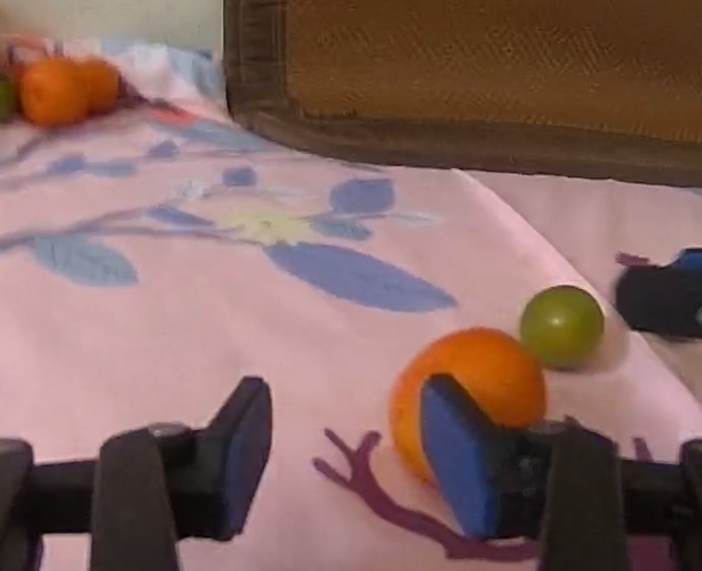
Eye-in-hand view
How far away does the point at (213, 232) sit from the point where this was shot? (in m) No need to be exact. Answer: 0.29
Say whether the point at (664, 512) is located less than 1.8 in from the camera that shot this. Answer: No
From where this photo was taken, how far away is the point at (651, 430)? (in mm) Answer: 220
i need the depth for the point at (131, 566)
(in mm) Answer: 71
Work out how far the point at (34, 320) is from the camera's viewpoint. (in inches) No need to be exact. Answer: 9
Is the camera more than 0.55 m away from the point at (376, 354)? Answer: No
